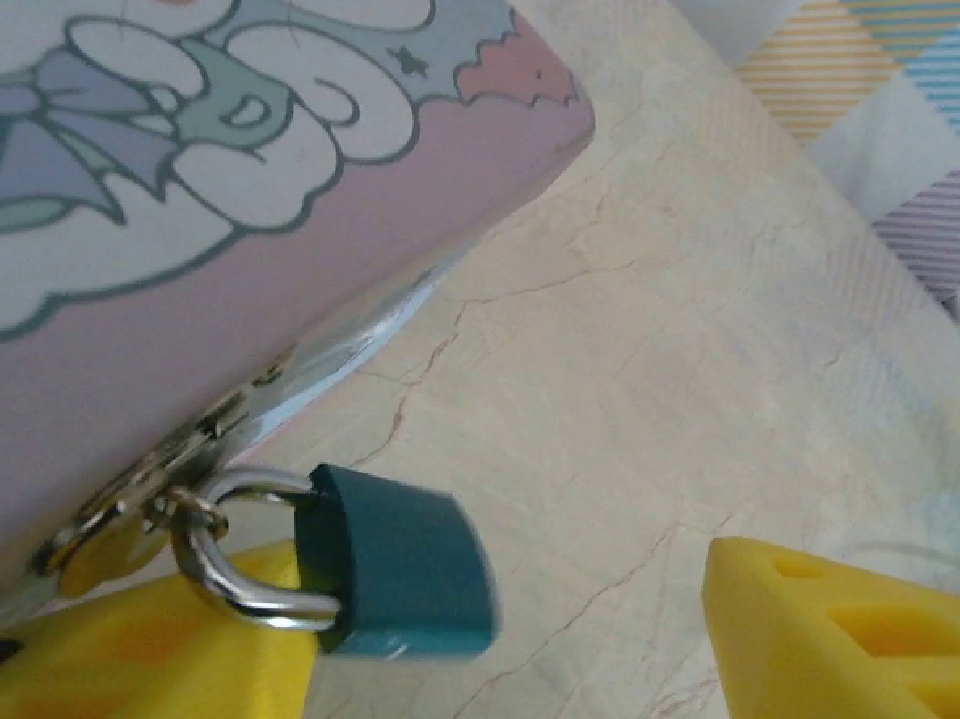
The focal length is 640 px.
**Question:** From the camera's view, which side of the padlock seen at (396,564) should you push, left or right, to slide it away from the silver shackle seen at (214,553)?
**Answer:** Left

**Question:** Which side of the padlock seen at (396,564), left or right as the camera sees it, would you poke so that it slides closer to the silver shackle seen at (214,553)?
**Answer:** Right

